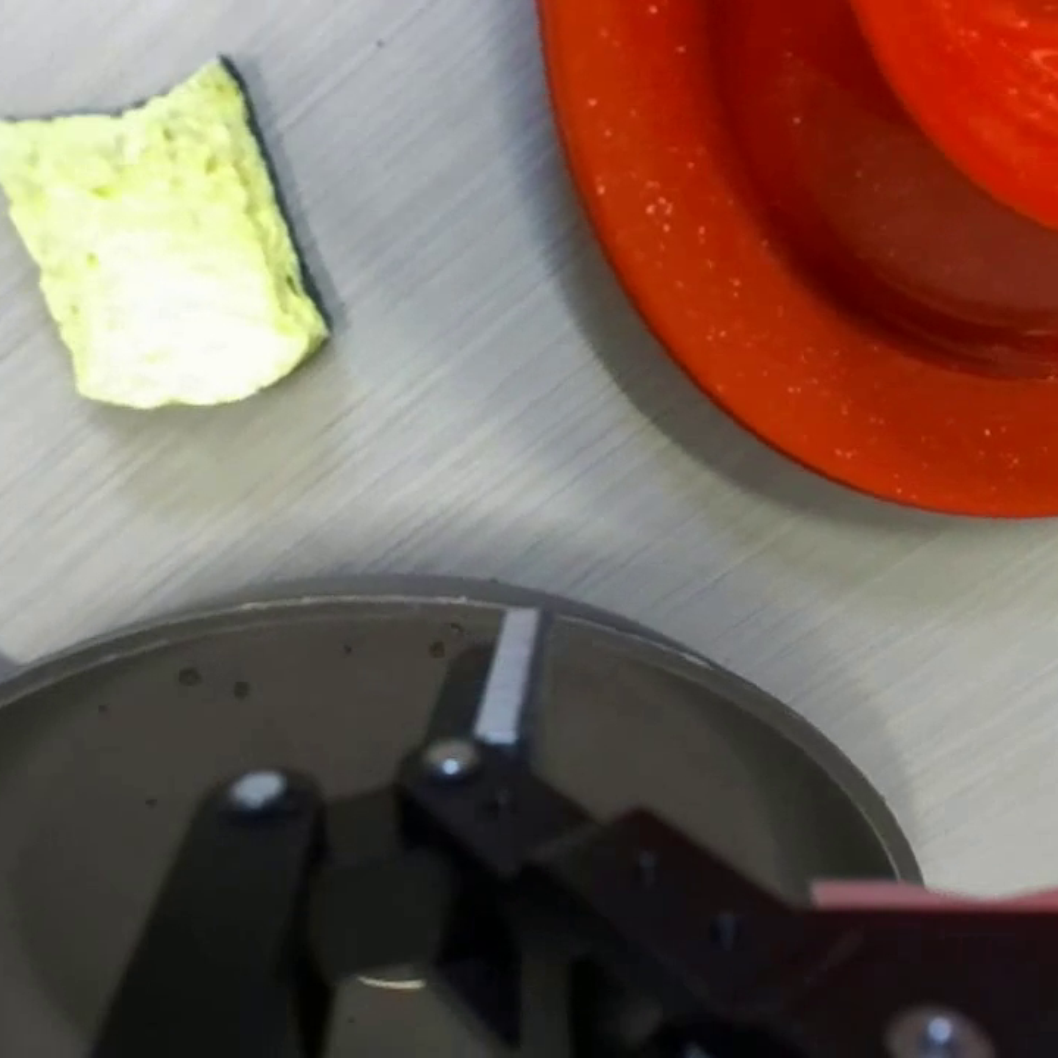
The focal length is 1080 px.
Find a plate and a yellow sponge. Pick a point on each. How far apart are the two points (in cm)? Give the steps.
Plate: at (982, 413), depth ≈ 27.7 cm
Yellow sponge: at (140, 185), depth ≈ 22.6 cm
Difference across the image ≈ 19.7 cm
Depth difference = 27.7 - 22.6 = 5.1 cm
Straight-line distance = sqrt(difference across the image^2 + depth difference^2) = sqrt(19.7^2 + 5.1^2) = 20.3 cm
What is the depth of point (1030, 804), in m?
0.370
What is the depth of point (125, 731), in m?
0.305
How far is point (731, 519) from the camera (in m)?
0.302
